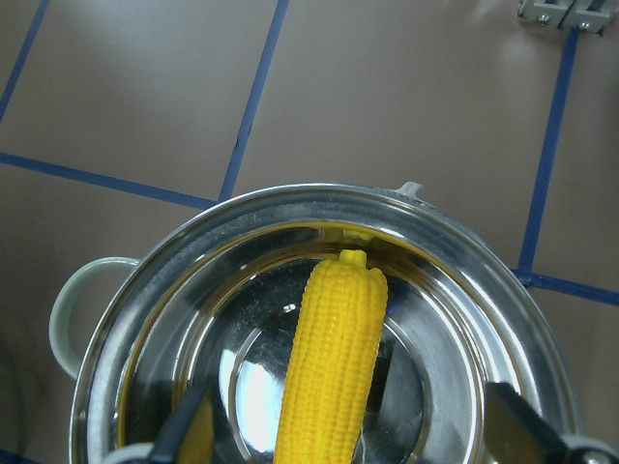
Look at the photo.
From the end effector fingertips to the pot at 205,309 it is 0.130 m.
